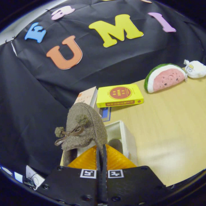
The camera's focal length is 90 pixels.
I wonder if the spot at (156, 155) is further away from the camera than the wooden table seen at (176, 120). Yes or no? no
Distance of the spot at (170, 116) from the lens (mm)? 344mm
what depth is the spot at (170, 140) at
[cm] 26.6cm
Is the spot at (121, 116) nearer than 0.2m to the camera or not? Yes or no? no
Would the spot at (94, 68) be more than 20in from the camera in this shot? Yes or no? yes
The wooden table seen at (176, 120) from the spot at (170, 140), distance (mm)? 114mm
